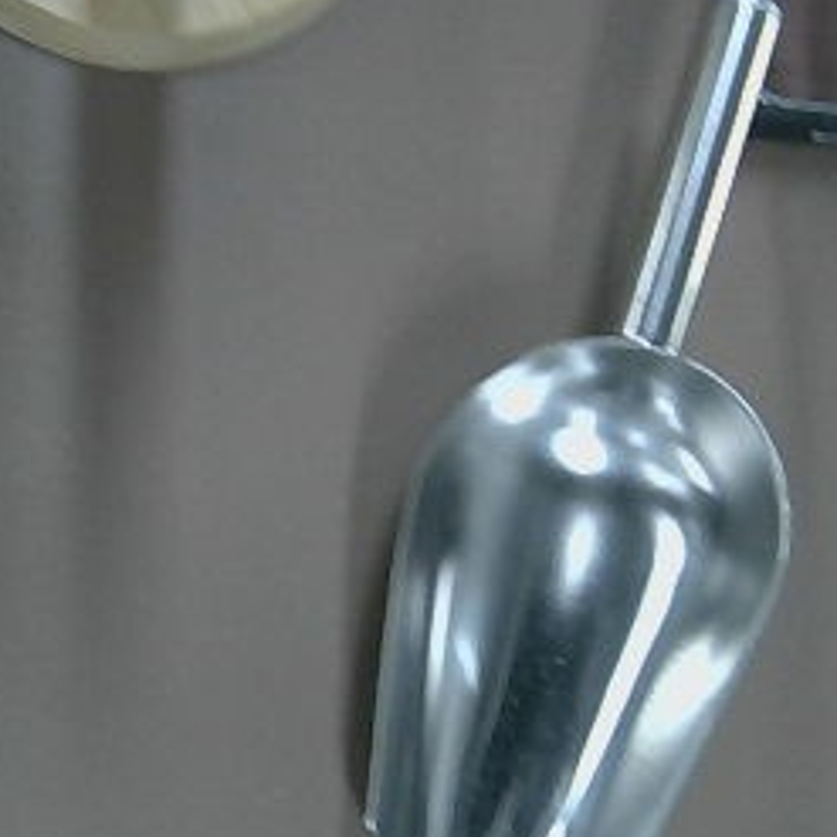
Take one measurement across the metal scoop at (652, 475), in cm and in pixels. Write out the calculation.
Physical size ≈ 8.8 cm
Endpoints: (478, 388), (784, 541)
Size in the image = √((784 − 478)² + (541 − 388)²) = 342 px
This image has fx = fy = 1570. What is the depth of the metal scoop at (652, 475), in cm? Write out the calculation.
Distance = focal length × physical size ÷ size in the image = 1570 × 8.8 ÷ 342 = 40.4 cm
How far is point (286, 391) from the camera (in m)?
0.42
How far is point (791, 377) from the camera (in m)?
0.45
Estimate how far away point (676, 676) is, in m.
0.40
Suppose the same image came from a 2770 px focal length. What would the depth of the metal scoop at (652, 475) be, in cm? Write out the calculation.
Distance = focal length × physical size ÷ size in the image = 2770 × 8.8 ÷ 342 = 71.3 cm
